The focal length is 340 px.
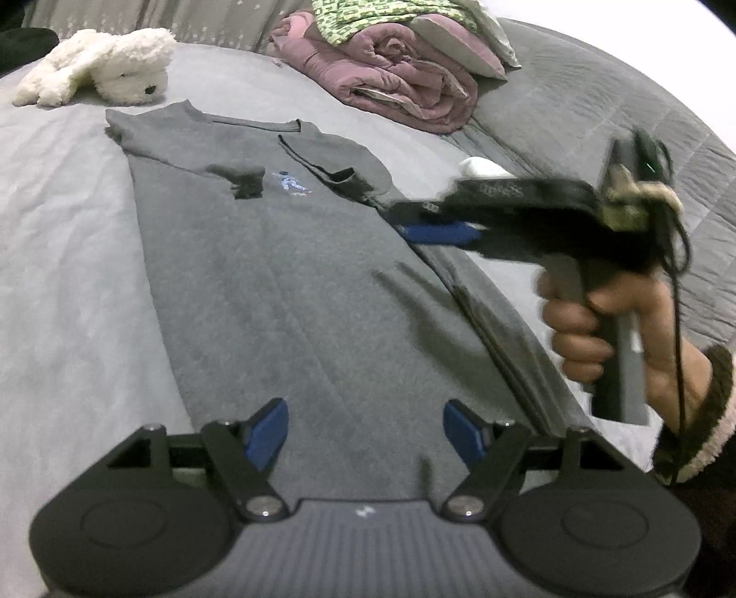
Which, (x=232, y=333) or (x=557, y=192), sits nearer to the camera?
(x=557, y=192)

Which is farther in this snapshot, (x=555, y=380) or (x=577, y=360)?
(x=555, y=380)

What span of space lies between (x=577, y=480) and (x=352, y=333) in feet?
0.544

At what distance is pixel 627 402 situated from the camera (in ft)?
0.478

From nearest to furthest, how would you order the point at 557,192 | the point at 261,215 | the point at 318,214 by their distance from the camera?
1. the point at 557,192
2. the point at 261,215
3. the point at 318,214

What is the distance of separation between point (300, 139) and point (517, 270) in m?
0.350

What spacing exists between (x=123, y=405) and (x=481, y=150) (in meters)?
1.133

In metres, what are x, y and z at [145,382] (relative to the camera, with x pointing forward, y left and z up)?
(0.133, 0.099, -0.026)

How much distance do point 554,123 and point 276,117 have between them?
0.831m

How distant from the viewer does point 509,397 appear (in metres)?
0.250

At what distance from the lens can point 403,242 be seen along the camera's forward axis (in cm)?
33.6

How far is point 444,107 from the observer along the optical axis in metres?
0.926

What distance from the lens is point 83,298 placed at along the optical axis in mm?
138

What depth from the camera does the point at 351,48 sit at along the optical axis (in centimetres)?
72.4

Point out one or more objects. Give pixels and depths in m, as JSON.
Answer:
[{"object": "grey shirt", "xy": [285, 276], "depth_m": 0.223}]

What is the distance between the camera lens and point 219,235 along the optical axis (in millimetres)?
208

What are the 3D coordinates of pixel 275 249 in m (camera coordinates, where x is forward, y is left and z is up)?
(0.236, 0.063, 0.054)

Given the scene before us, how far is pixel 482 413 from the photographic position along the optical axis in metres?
0.222
